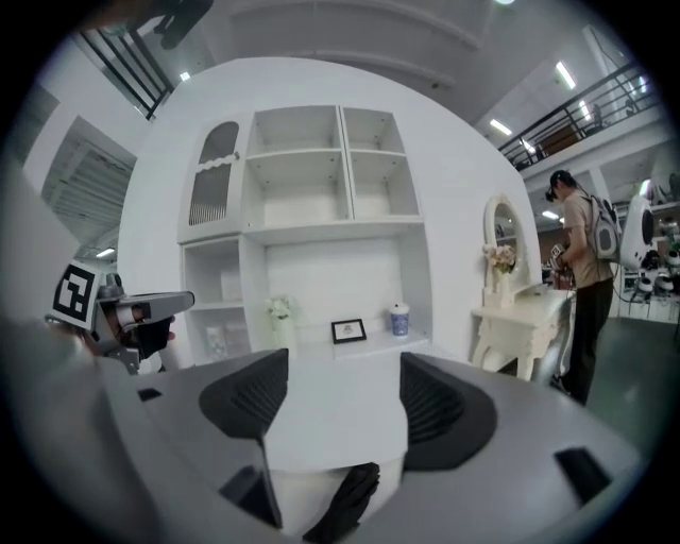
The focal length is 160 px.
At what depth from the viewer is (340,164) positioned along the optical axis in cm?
58.7

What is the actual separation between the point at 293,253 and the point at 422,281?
60.3 cm

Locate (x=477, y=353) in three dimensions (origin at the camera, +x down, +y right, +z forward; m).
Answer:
(0.573, 0.963, 0.861)

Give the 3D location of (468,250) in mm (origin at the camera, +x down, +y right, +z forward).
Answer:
(-149, 842, 902)

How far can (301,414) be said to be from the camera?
30.3 cm

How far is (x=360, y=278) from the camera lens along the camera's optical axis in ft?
2.613

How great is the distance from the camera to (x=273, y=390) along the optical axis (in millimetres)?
75

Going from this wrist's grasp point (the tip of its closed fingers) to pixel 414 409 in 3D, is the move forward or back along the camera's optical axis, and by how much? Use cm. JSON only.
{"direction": "back", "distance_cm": 4.3}

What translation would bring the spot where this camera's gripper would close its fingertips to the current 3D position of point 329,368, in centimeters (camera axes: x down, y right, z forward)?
(28.5, -3.4, 41.0)

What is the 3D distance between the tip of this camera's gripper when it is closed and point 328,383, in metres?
0.433

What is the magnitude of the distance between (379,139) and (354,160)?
1.260 ft

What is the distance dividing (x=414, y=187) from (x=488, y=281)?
2.954 ft

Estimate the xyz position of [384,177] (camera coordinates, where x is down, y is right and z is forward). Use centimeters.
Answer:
(-49.8, 22.3, 75.8)

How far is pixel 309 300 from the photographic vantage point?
761 millimetres

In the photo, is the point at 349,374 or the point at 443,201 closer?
the point at 349,374

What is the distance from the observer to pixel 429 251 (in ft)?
1.933

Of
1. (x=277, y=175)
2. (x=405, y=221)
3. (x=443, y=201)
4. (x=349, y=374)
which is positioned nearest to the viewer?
(x=349, y=374)

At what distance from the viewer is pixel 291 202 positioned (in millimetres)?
759

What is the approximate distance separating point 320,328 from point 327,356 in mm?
181

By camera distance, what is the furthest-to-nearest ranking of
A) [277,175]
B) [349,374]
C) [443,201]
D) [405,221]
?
[443,201] > [277,175] > [405,221] > [349,374]

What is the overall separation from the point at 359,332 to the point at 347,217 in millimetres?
510

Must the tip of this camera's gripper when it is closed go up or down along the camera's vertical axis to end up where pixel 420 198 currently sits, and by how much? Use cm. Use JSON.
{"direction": "up", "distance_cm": 35.9}

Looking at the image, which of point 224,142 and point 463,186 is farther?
point 463,186

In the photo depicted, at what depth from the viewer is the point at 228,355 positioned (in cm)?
56.8

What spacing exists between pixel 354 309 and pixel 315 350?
0.270 metres

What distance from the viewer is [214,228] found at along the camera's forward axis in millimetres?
474
